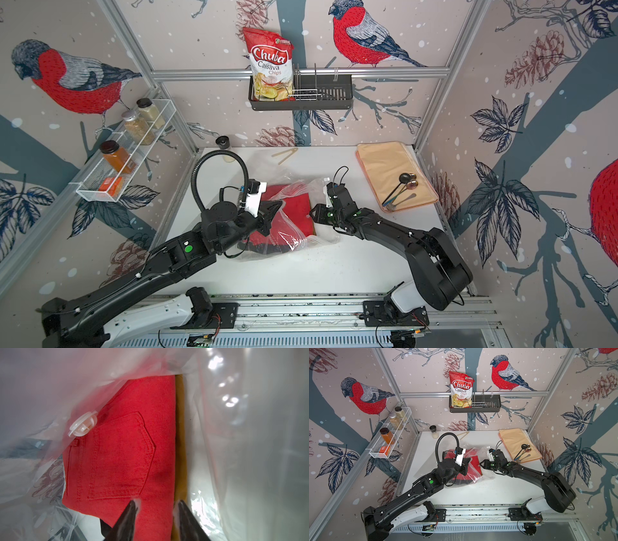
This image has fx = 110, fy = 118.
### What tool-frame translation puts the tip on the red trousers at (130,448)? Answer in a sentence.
The displacement from the fingertips to the red trousers at (130,448) in the end-effector frame is 36 mm left, 13 mm up and 73 mm forward.

